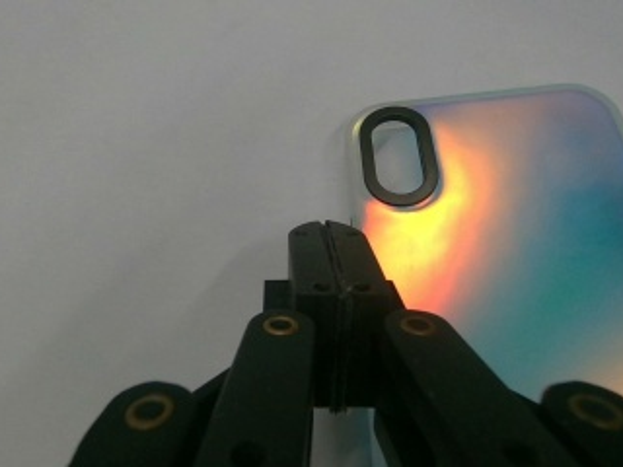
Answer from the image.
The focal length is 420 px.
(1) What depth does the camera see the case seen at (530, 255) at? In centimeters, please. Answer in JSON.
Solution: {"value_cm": 11.4}
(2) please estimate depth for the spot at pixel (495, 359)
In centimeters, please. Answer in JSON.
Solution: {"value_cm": 9.4}
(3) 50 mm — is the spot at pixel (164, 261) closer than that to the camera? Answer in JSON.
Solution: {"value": false}
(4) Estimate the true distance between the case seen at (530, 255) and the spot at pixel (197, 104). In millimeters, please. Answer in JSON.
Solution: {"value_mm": 112}
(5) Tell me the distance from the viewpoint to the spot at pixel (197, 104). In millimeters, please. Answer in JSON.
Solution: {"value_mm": 142}
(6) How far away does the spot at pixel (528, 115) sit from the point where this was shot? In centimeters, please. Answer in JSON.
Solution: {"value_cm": 13.2}
